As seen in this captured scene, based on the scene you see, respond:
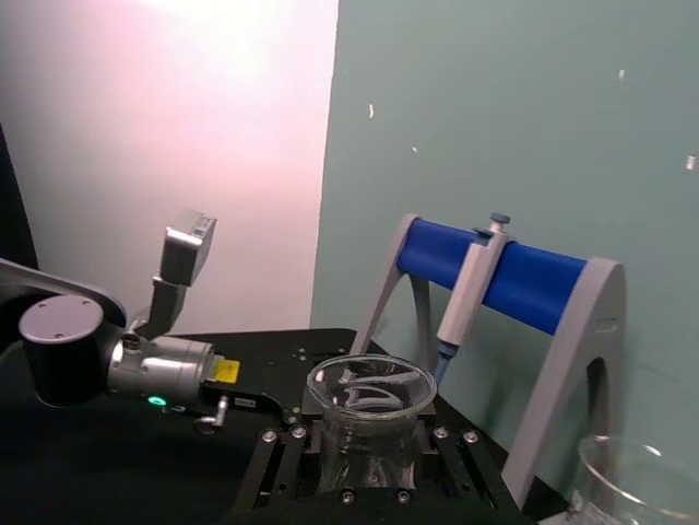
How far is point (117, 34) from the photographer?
0.864m

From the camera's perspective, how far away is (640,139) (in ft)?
1.308

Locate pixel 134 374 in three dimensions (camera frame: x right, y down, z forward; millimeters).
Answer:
(-173, 91, 349)

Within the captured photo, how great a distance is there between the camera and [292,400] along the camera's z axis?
0.365 meters

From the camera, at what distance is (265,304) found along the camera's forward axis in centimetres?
111.7

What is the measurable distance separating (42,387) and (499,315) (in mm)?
494

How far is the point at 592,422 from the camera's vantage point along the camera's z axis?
391 mm

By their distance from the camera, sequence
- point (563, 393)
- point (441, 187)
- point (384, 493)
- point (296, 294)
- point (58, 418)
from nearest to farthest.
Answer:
point (384, 493) → point (563, 393) → point (58, 418) → point (441, 187) → point (296, 294)

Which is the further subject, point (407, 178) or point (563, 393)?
point (407, 178)

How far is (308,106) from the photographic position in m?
1.025

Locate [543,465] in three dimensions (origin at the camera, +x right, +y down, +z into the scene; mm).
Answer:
(227, 233, 491)

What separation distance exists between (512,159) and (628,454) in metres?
0.344

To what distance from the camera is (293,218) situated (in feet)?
3.548

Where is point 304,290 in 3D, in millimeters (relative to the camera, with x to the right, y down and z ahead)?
(-113, 73, 1142)

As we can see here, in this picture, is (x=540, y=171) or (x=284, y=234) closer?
(x=540, y=171)

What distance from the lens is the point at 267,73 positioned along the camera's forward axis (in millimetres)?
976

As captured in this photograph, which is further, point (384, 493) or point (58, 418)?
point (58, 418)

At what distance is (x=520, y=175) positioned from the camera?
20.79 inches

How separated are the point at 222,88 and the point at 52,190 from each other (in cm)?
42.0

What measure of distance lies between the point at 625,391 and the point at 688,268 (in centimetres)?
12.9

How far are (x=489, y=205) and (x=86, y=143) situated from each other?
82.3 cm

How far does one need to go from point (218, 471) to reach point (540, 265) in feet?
1.234

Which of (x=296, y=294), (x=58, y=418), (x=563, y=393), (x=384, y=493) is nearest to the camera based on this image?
(x=384, y=493)
